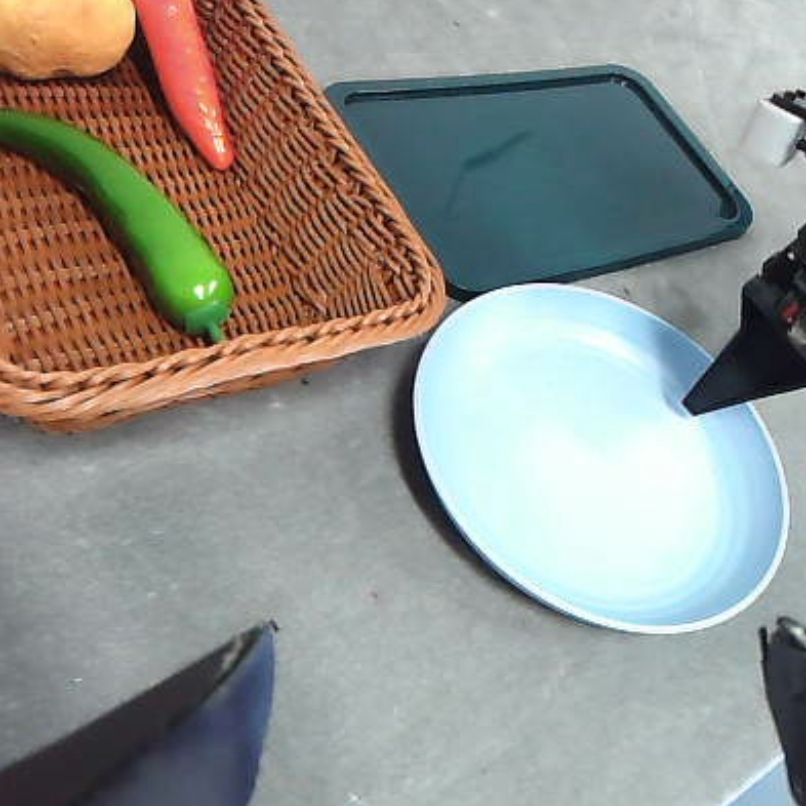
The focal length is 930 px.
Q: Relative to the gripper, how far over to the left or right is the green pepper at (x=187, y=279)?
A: 13.6cm to the left
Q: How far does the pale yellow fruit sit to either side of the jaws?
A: 21.4cm to the left
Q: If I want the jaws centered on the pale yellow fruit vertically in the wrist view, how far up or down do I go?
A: 10.9cm up
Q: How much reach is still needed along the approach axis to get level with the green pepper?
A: 26.6cm
